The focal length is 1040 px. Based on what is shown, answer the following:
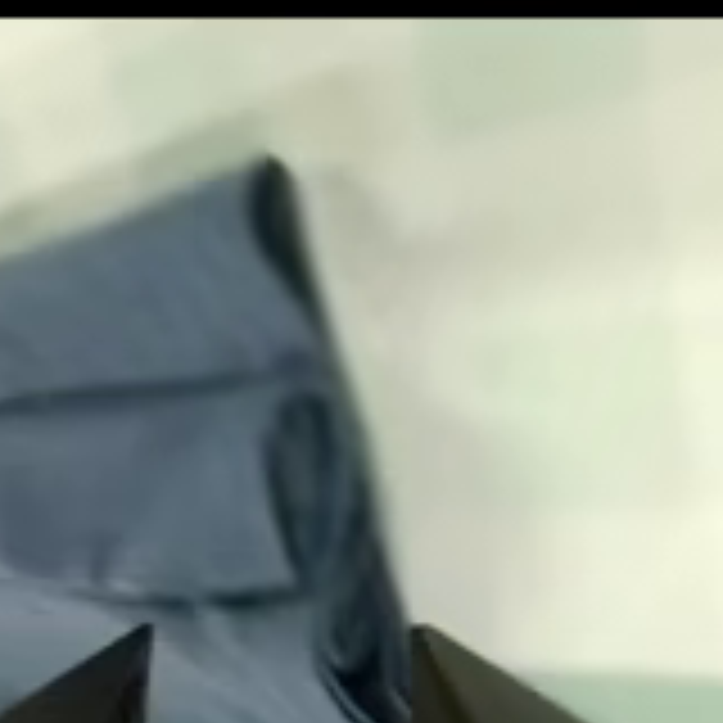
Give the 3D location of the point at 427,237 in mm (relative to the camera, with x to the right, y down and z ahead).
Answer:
(13, -25, 218)

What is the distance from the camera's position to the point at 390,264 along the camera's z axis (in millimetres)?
225

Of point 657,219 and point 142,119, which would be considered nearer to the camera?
point 657,219

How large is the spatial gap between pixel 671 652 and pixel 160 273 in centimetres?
14.9

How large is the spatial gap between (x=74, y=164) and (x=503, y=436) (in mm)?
130

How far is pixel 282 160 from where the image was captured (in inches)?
9.08

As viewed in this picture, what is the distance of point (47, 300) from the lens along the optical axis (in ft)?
0.949

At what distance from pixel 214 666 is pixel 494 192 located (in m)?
0.175

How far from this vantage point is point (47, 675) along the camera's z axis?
0.362m

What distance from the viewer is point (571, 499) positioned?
0.723 ft

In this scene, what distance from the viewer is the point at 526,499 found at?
0.226 meters

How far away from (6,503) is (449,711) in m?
0.219

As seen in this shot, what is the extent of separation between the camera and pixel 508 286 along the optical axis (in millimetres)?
211

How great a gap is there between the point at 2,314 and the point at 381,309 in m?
0.133

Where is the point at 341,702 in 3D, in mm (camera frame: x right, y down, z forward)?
(-5, 95, 283)

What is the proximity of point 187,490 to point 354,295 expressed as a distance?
0.086m

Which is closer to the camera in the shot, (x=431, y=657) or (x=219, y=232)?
(x=431, y=657)

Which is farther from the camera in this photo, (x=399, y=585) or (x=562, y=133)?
(x=399, y=585)

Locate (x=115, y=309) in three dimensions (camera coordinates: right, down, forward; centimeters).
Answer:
(-6.6, -1.4, 27.6)

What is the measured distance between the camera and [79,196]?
0.268 m

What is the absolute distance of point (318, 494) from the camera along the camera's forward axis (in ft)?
0.851
